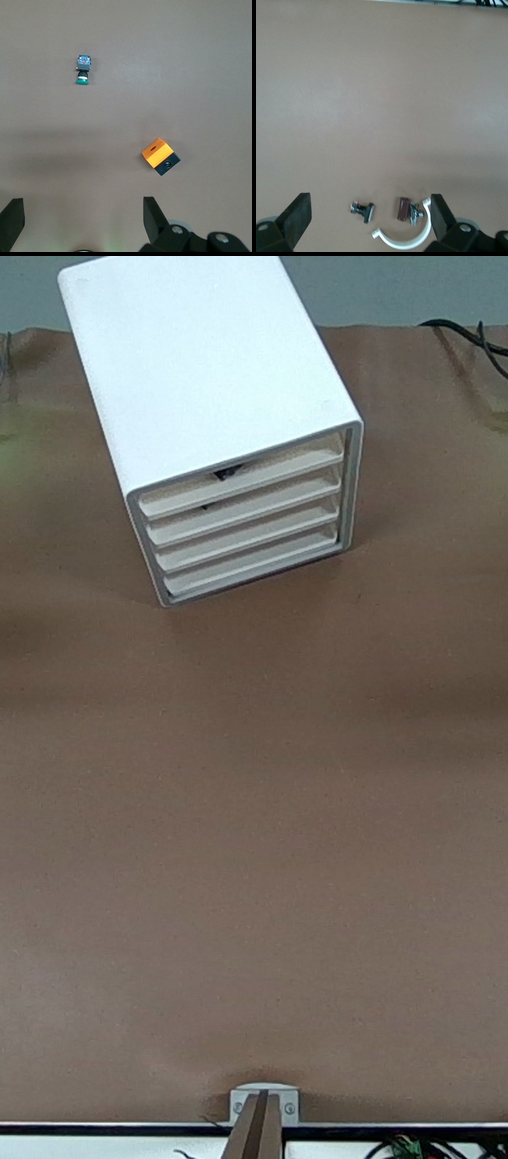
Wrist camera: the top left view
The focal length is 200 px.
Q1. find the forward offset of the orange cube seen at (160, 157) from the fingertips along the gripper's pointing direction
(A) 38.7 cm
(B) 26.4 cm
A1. A

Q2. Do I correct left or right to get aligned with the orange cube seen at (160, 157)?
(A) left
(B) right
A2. B

